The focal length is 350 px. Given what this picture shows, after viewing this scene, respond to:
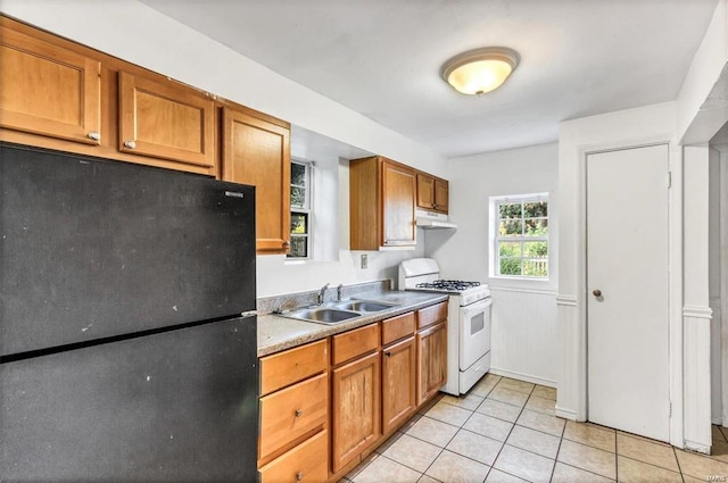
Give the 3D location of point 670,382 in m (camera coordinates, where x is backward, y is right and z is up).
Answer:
(-2.37, 2.10, -0.97)

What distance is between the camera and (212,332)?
3.97ft

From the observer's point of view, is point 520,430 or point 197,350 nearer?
point 197,350

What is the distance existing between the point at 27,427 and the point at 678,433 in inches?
133

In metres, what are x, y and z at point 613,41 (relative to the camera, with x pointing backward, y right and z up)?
(-1.66, 1.20, 0.96)

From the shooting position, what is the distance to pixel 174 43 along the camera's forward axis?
1522mm

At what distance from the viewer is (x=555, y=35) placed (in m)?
1.61

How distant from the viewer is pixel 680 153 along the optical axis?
2330 millimetres

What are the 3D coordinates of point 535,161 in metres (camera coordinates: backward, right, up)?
(-3.41, 1.69, 0.78)

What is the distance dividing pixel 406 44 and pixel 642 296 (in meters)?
2.36

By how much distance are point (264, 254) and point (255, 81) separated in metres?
0.93

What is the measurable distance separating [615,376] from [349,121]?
2.73 metres

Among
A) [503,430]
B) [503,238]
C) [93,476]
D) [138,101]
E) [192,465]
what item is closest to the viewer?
[93,476]

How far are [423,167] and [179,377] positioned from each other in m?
2.88

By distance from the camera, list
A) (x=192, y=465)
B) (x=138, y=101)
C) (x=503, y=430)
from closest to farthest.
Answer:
1. (x=192, y=465)
2. (x=138, y=101)
3. (x=503, y=430)

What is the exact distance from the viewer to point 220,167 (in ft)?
5.54

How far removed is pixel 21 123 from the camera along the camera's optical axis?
1082 mm

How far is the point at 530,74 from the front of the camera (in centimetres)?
198

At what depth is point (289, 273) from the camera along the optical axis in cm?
246

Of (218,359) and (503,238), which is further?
(503,238)

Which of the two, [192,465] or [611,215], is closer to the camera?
[192,465]

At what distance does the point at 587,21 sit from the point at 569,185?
1.47 meters

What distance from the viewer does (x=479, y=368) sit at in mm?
3355
